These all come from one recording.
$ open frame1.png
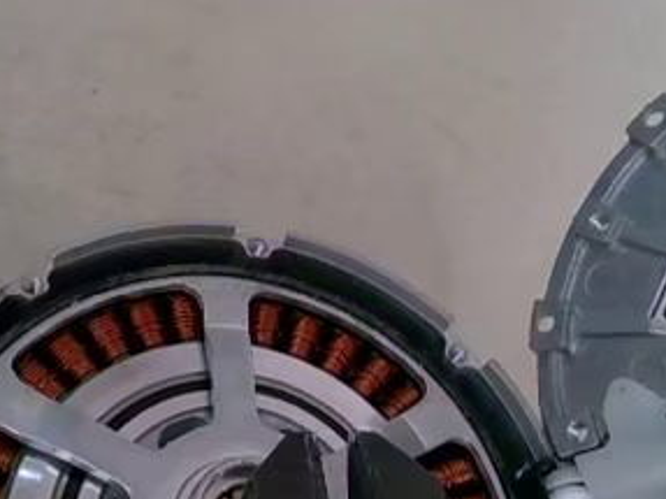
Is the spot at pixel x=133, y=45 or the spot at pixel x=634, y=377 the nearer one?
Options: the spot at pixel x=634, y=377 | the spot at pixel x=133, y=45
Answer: the spot at pixel x=634, y=377
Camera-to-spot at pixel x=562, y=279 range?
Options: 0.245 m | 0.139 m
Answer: 0.139 m
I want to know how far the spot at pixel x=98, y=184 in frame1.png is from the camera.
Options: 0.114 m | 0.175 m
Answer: 0.175 m
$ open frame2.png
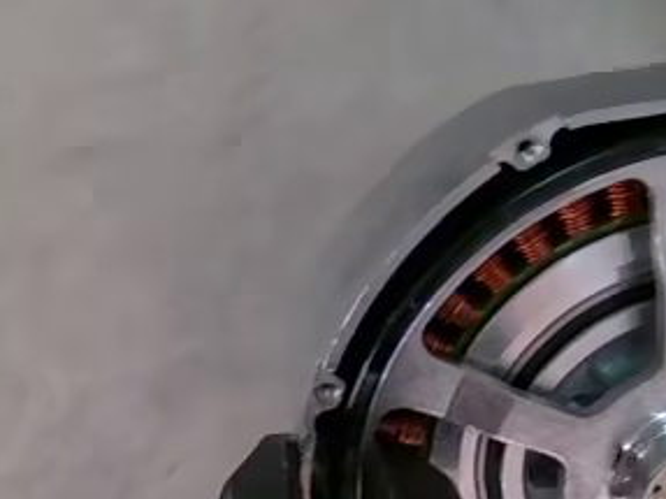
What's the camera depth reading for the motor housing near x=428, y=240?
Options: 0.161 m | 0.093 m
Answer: 0.093 m
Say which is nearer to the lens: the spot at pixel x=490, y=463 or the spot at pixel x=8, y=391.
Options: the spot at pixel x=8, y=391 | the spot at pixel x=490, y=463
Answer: the spot at pixel x=490, y=463
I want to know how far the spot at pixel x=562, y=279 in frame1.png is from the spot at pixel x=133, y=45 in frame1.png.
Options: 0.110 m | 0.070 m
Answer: 0.110 m
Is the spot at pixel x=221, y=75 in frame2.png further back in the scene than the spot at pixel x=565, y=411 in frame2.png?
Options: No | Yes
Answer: Yes
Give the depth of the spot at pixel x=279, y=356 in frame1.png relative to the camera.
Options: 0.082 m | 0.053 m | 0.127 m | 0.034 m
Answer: 0.127 m
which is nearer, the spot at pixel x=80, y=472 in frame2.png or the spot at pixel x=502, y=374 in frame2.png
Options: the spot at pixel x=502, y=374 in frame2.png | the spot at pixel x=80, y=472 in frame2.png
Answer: the spot at pixel x=502, y=374 in frame2.png
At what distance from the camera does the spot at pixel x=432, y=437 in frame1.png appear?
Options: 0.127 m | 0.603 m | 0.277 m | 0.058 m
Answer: 0.127 m
